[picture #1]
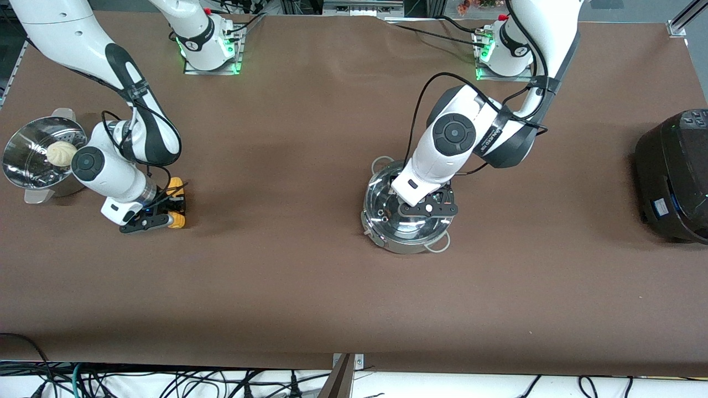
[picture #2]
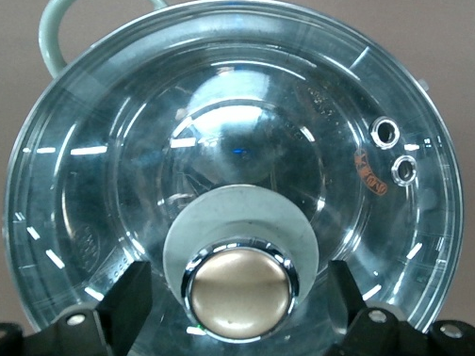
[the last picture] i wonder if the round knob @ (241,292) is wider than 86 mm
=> no
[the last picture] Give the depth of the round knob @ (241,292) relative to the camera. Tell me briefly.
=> Along the camera's viewing axis, the round knob @ (241,292) is 139 mm out.
